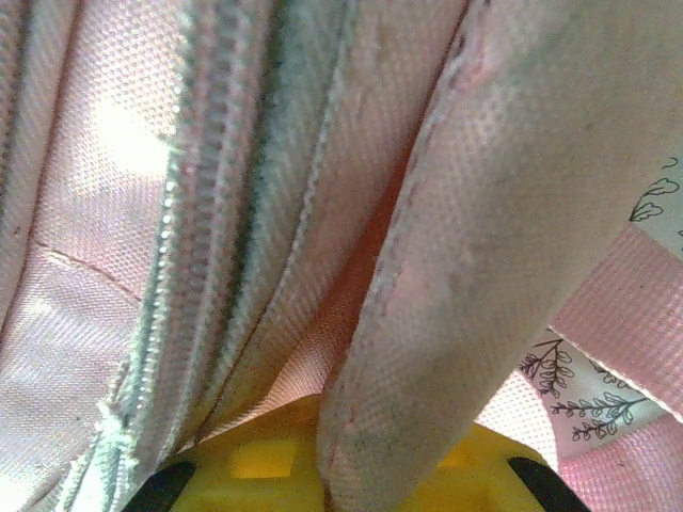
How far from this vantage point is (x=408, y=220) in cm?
5.8

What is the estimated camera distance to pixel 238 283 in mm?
68

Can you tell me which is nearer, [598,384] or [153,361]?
[153,361]

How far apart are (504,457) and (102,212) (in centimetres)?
8.8

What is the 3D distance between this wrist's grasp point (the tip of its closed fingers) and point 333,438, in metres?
0.033

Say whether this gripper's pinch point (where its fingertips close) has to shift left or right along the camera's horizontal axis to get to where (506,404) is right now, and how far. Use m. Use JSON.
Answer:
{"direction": "right", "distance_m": 0.042}

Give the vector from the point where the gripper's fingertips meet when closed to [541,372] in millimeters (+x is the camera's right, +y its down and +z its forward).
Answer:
(50, -5, 15)

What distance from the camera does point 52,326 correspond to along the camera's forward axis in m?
0.094

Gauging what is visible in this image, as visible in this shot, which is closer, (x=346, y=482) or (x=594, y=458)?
(x=346, y=482)

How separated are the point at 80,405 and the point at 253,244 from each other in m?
0.064

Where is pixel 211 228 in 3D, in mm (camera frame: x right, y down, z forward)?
(-20, -4, 61)

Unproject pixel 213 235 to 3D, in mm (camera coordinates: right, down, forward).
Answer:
(-19, -3, 62)

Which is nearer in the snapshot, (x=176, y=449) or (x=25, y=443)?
(x=176, y=449)

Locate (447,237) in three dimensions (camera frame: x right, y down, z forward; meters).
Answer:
(0.014, -0.002, 0.055)

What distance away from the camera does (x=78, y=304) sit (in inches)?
3.66

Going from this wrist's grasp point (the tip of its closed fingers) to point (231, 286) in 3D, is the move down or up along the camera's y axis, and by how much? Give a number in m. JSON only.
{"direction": "up", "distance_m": 0.031}

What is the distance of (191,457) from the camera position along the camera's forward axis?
6.5cm

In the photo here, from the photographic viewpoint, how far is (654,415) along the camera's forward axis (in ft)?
0.314

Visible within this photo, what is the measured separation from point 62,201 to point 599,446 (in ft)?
0.452

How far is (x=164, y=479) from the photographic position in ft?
0.196

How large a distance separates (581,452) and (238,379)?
9.0 centimetres

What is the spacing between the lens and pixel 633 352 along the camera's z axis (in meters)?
0.093

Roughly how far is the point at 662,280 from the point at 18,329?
0.472ft

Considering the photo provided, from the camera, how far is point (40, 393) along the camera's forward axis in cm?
9.4

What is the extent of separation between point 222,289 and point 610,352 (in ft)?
0.290
